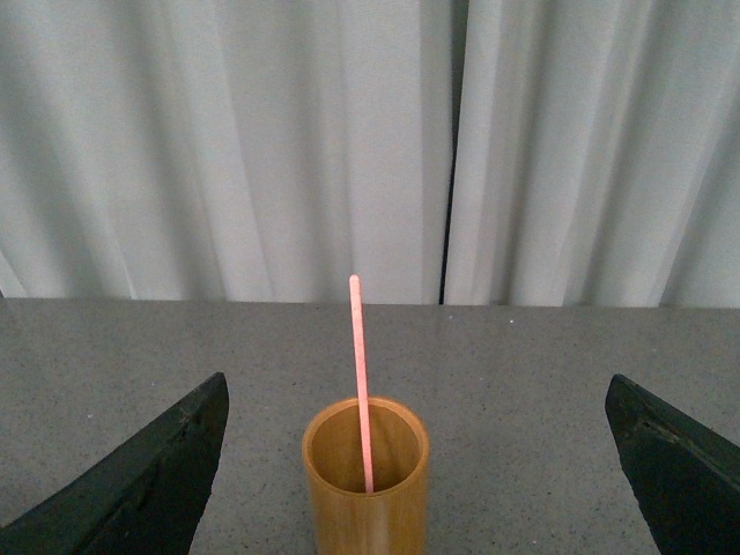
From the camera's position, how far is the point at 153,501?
2.83 inches

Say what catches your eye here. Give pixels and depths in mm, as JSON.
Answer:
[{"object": "chopstick", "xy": [361, 382], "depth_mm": 308}, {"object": "holder", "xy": [365, 476], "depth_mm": 320}]

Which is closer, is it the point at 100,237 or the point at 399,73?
the point at 399,73

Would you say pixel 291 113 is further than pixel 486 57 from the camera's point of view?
Yes

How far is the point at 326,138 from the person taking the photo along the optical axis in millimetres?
582

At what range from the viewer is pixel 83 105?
0.545 meters

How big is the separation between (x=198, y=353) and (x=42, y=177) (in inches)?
13.58

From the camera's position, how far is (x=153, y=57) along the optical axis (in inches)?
21.63

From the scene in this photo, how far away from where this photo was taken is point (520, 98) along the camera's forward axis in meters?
0.546

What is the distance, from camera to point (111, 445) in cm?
45.4

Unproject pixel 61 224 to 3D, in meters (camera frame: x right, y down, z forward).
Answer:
(-0.460, -0.087, 0.680)

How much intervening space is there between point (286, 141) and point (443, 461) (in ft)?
1.332

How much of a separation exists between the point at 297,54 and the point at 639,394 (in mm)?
534

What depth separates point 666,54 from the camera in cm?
51.1

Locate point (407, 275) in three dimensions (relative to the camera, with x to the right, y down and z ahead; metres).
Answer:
(0.051, -0.011, 0.643)

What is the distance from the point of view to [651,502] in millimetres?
86

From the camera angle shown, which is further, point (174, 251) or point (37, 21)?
point (174, 251)

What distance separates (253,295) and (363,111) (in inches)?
12.46
